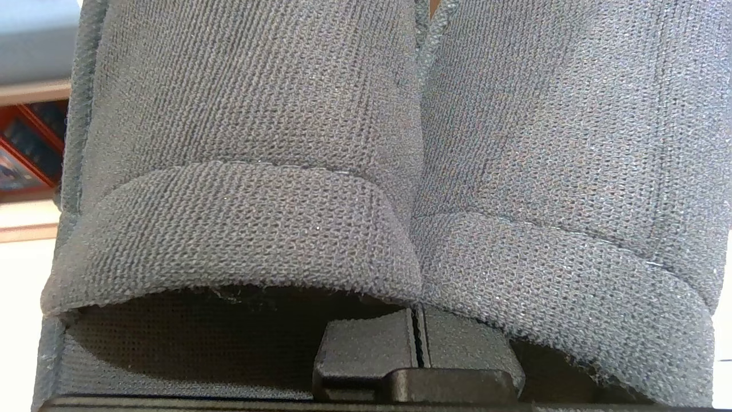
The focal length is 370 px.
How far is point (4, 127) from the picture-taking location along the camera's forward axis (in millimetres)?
846

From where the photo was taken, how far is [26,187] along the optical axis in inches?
36.93

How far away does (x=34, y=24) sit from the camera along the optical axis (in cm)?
53.5

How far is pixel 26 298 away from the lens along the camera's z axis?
874 mm

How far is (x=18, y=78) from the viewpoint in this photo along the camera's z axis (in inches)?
23.11

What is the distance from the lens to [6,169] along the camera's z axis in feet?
2.913
